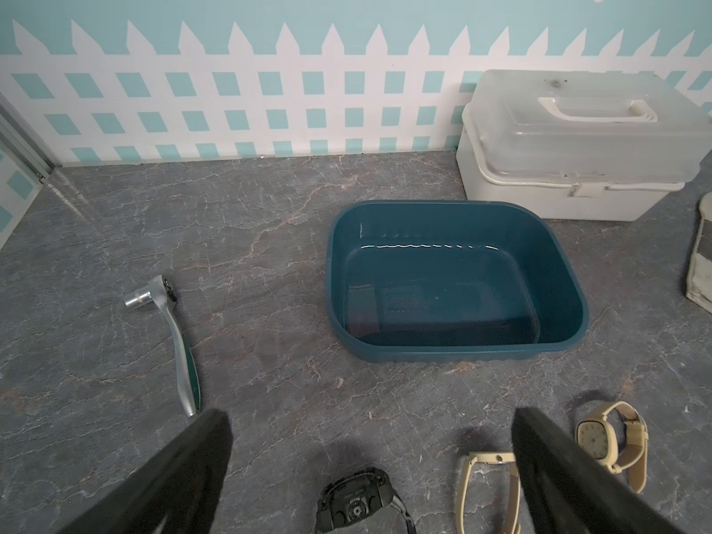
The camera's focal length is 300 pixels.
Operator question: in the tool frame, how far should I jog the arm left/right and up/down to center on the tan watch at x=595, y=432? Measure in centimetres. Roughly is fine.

Go 20 centimetres right and 16 centimetres down.

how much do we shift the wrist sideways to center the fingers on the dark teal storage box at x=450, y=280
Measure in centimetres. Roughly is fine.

It comes to 10 centimetres right.

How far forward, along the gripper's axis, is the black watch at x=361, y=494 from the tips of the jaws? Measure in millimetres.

54 millimetres in the pointing direction.

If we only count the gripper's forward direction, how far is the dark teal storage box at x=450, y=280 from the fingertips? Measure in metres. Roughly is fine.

Looks like 0.25 metres.

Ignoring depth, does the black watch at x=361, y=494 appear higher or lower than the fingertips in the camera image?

The black watch at x=361, y=494 is lower in the camera image.

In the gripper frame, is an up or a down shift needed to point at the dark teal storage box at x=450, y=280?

It's down in the gripper's frame.

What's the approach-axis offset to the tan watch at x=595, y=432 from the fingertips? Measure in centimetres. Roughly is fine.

11 centimetres from the fingertips.

